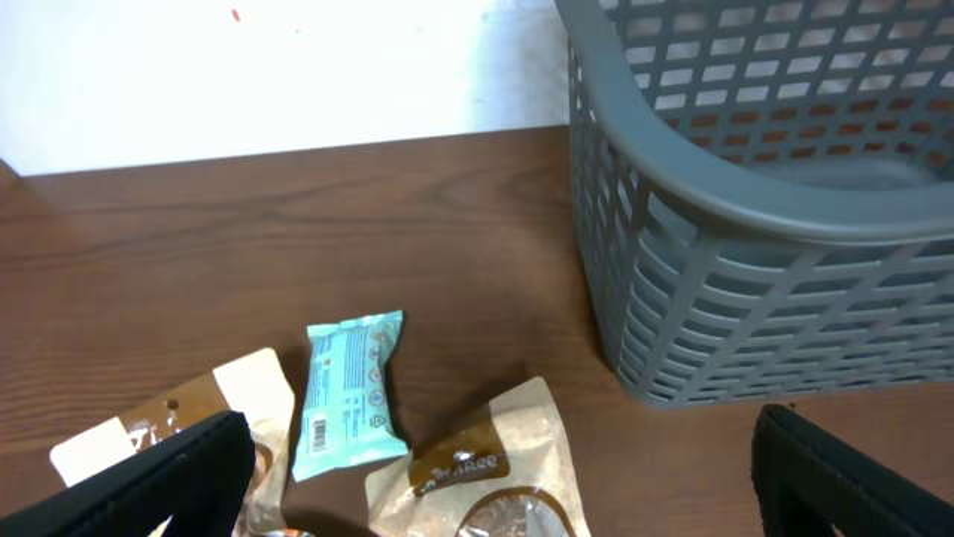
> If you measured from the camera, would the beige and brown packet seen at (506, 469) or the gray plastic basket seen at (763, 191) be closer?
It's the gray plastic basket.
